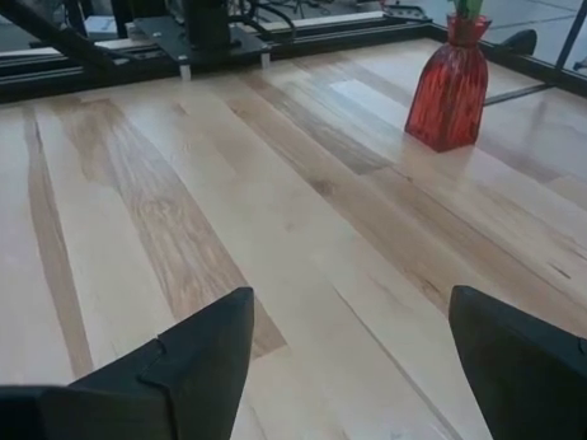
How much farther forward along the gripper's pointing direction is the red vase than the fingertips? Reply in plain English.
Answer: The axial distance from the jaws to the red vase is 285 mm.
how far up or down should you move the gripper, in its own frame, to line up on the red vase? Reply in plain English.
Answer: To line the gripper up with the red vase in its own frame, it must move 50 mm up.
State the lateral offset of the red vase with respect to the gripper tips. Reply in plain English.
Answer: The lateral move that lines the hand up with the red vase is 110 mm to the right.
